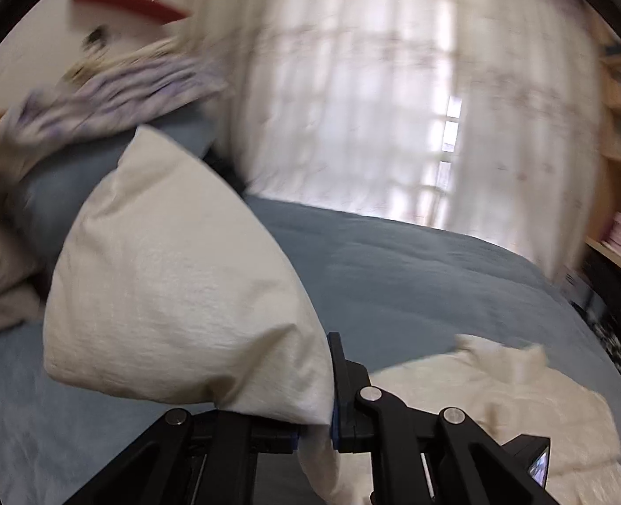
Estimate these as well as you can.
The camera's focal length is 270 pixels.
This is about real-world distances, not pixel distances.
the spot at (321, 383) to the spot at (532, 242) dist = 1.477 meters
the spot at (321, 383) depth value = 0.076 meters
farther one between the spot at (244, 434) and the spot at (441, 221) = The spot at (441, 221)
depth to the spot at (276, 96) = 1.146 meters
distance camera to the spot at (93, 402) = 0.256 meters
the spot at (453, 202) observed depth = 1.175 meters
distance from camera to the spot at (532, 242) = 1.034 meters
the spot at (244, 434) → the spot at (441, 221) length = 1.382 meters
